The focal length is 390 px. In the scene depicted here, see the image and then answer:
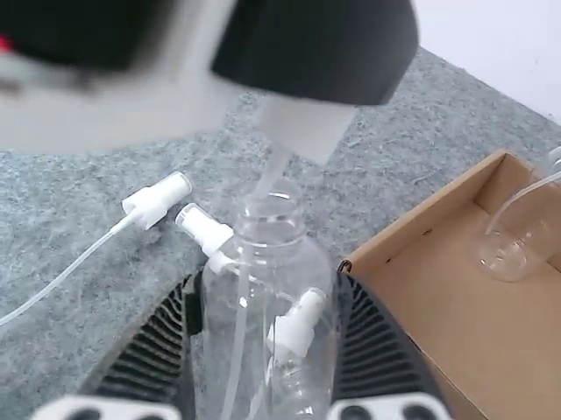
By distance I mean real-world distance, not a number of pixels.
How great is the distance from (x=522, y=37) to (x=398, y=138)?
199mm

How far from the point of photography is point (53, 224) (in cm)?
24.4

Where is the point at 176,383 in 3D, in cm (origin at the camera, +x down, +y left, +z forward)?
(3.7, 2.4, 8.4)

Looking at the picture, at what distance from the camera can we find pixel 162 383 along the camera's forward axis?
83mm

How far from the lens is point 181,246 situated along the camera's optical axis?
24.7 centimetres

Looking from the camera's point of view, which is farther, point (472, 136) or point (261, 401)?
point (472, 136)

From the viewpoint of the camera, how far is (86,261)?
23.4 centimetres

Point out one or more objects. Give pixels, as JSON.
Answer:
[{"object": "clear bottle", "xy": [263, 254]}]

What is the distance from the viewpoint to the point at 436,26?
17.89 inches

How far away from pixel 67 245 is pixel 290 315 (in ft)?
0.591

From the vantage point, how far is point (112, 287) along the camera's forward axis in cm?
22.7

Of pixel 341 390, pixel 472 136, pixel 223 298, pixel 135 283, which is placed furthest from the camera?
pixel 472 136

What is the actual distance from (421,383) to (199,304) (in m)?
0.064

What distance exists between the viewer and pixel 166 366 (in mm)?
88

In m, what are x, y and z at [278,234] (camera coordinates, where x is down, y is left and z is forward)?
(0.007, 0.003, 0.117)

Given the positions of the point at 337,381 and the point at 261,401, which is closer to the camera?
the point at 337,381

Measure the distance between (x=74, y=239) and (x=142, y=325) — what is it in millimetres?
171

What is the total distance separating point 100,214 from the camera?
0.827 feet
